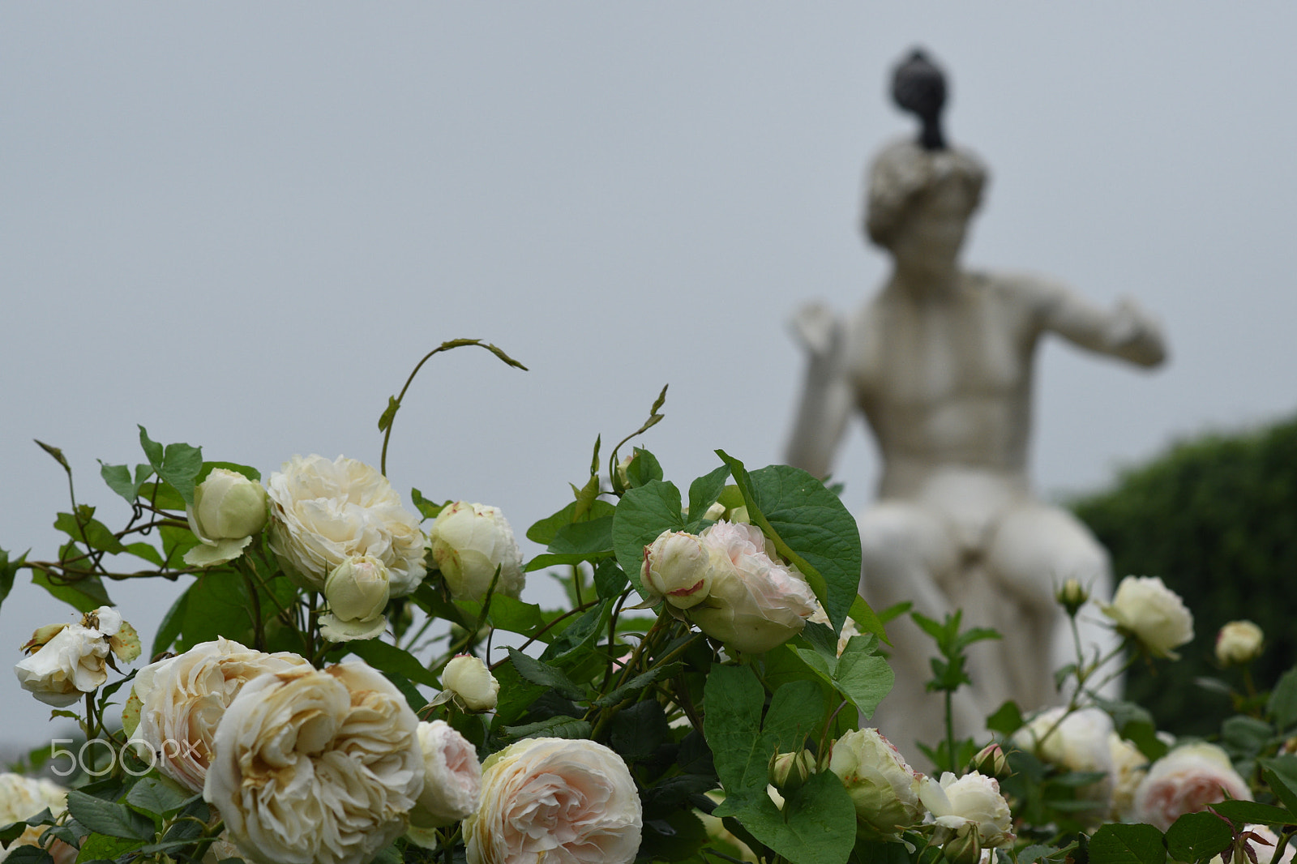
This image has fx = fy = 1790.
Tell which is farther away: the serrated leaf at (x=644, y=523) or the stone statue.

stone statue

What would you say the width of the stone statue is? [cm] Digits only.

73

What's the camera's distance to the green leaf at (x=807, y=533)? [cm] Digits only.

77

